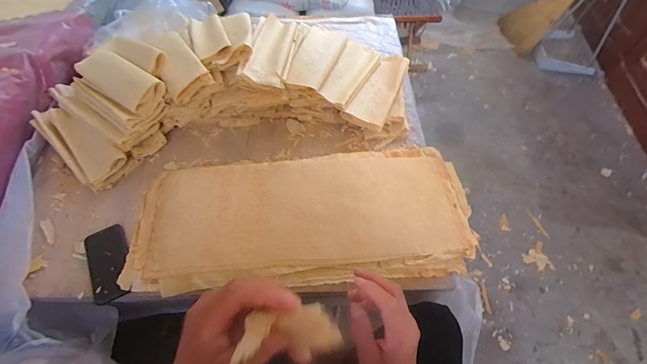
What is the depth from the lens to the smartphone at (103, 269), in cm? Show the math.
Opposite edges: (103, 229), (115, 300)
Physical span across the line of sight ≈ 15.3 cm
Span in the image = √((115 - 103)² + (300 - 229)²) = 72 px
Focal length ≈ 330 px
Distance = focal length × physical span / span in the image = 330 × 15.3 / 72 = 70.1 cm
